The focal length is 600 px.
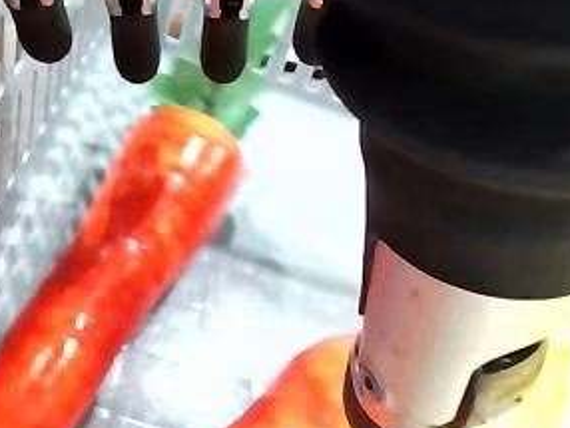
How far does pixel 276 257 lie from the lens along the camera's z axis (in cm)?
28.3

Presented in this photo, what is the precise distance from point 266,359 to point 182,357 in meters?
0.035

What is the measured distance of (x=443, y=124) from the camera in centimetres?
6.8

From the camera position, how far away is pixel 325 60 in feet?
0.251

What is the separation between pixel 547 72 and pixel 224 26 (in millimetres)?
130

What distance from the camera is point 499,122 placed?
6.6 cm

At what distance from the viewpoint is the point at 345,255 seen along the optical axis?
299mm

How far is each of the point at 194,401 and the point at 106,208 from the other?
8.1 cm

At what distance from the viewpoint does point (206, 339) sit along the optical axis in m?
0.244

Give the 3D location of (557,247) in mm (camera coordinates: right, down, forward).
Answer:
(33, 4, 80)

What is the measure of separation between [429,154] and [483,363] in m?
0.044

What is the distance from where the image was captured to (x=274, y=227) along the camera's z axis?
294 mm

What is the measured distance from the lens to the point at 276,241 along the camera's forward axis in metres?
0.289

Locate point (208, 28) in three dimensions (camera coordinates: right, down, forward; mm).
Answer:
(-23, -56, 182)

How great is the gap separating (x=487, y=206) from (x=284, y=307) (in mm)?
196

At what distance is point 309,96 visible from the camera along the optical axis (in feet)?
1.160

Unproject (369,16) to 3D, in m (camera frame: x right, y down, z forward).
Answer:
(0.009, -0.022, 0.068)
